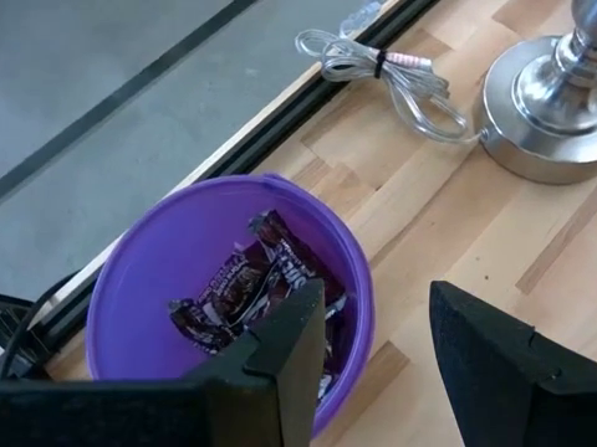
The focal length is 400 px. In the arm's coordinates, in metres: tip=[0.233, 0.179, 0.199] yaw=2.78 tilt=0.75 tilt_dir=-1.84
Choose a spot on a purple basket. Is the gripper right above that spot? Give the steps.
Purple basket: at (229, 292)
Spot straight below the gripper: (381, 360)
Offset right in the picture ≈ -0.101 m
Offset up in the picture ≈ 0.041 m
Picture right, in the arm's axes = (cos(yaw), sin(yaw)) = (cos(2.78), sin(2.78)) = (-0.935, 0.354)
Picture up, in the arm's axes = (-sin(yaw), cos(yaw)) = (-0.354, -0.935)
Move = offset right * picture right + offset up * picture up = -0.101 * (-0.935, 0.354) + 0.041 * (-0.354, -0.935) = (0.080, -0.074) m
New position = tip + move = (0.233, 0.179) + (0.080, -0.074) = (0.313, 0.105) m
Distance to move = sqrt(0.080^2 + (-0.074)^2) = 0.109 m
Lined up (within 0.02 m)? 0.109 >= 0.02, so no
